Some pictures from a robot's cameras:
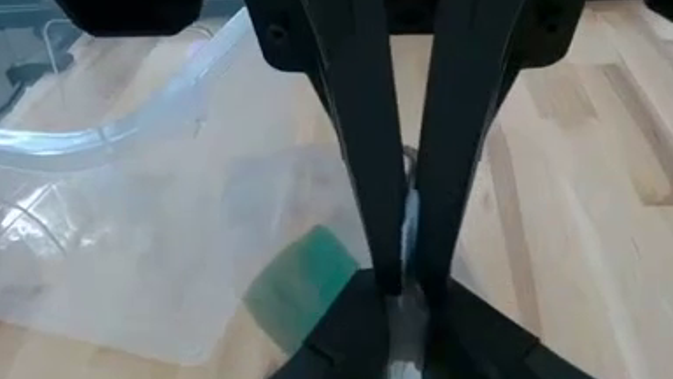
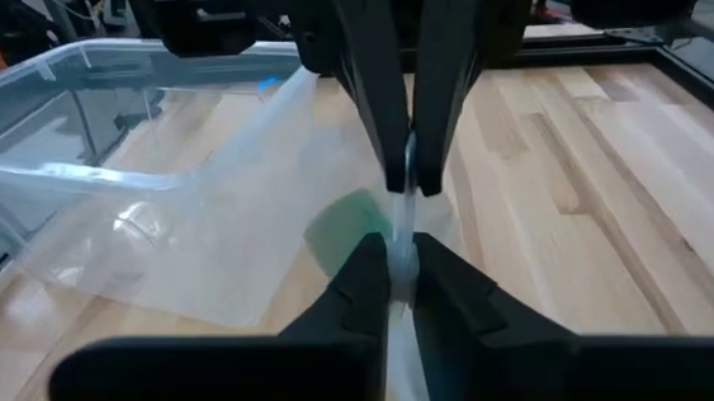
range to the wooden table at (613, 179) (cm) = 39.5
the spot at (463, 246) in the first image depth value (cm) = 33.2
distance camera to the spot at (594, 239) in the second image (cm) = 33.9
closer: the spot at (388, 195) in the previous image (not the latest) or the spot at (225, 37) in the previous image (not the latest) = spot at (388, 195) in the previous image (not the latest)
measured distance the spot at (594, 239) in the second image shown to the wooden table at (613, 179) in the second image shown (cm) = 9.2
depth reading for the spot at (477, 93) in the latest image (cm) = 55.4
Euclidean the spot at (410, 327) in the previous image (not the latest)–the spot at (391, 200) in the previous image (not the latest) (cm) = 2.3
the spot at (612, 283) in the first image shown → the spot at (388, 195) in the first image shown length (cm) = 25.9
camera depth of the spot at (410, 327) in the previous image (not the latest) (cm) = 9.5
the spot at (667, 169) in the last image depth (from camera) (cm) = 40.0
